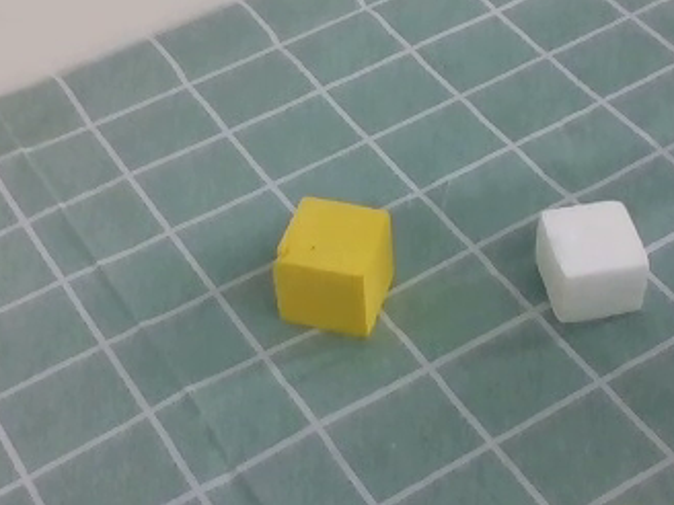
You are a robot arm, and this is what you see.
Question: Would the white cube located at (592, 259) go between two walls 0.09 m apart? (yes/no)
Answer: yes

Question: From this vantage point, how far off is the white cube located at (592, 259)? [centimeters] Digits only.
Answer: 46.0

